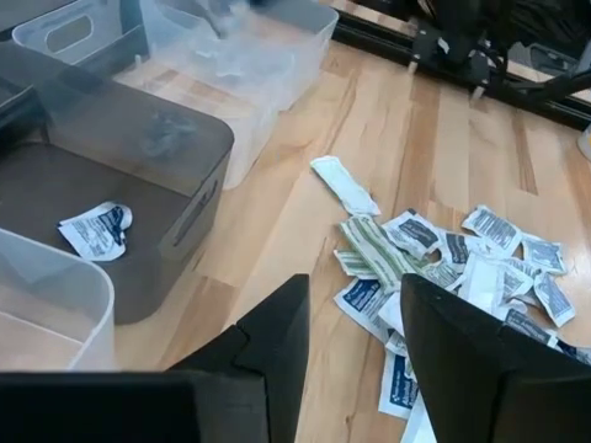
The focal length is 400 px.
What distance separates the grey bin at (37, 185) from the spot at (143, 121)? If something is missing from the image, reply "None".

10.0 centimetres

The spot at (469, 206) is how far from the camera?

41.8 centimetres

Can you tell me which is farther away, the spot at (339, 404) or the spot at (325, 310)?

the spot at (325, 310)

